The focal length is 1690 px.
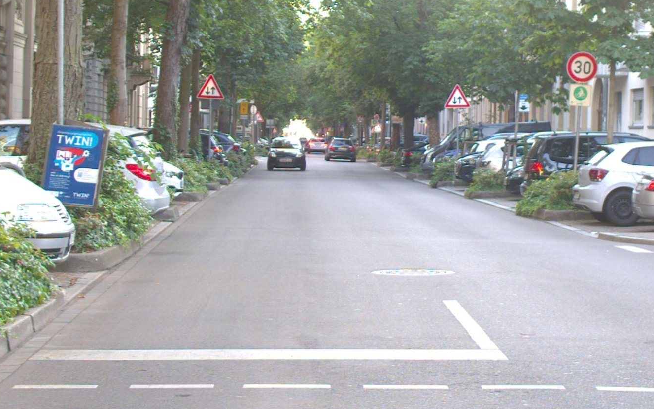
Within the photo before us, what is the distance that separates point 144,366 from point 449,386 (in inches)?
80.5

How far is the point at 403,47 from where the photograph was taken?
75909 mm

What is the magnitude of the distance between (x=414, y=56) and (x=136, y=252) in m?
48.1

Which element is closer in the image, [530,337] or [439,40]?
[530,337]

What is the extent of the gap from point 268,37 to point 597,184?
1070 inches

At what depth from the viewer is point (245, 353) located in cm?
1153

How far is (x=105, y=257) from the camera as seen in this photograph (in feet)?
57.7

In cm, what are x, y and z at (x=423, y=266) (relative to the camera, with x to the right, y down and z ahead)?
(104, 66, 1813)

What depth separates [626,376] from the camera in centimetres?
1053

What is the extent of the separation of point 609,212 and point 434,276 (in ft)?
39.6

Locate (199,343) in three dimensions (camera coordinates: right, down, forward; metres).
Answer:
(-0.90, 0.97, 11.98)

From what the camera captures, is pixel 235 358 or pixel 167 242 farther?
pixel 167 242

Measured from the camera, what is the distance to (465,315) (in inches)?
537

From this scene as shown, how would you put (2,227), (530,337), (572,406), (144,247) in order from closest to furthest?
(572,406) < (530,337) < (2,227) < (144,247)

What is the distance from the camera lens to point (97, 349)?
11.8 meters

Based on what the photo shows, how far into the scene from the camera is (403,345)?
11887 mm

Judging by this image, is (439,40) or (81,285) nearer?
(81,285)

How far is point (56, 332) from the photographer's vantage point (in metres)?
12.8

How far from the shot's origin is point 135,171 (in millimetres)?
22489

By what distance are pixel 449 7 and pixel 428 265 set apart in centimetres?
4628

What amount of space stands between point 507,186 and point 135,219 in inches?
968

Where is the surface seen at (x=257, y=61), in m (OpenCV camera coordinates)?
(-2.52, -5.11, 60.77)

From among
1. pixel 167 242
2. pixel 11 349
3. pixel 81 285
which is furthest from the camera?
pixel 167 242
